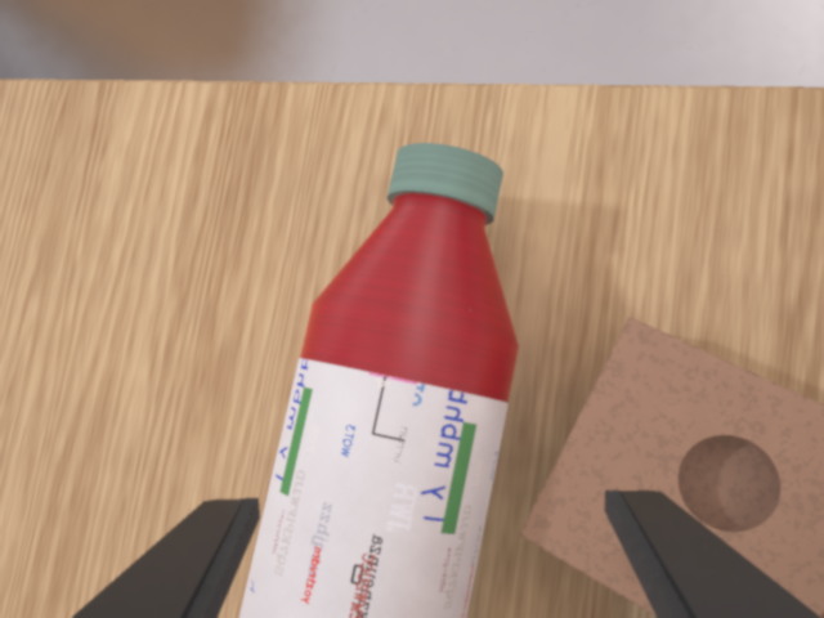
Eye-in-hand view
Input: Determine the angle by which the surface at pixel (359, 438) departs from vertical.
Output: About 87 deg.
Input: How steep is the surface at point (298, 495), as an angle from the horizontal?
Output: About 23 deg.
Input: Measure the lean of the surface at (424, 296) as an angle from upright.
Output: About 58 deg.
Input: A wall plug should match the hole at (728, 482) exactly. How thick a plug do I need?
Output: About 2.2 cm.
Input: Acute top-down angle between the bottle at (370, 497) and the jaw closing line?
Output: About 76 deg.
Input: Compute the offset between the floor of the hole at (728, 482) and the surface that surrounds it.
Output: About 1.0 cm.
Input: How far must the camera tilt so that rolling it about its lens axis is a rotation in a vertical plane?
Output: About 71 deg.
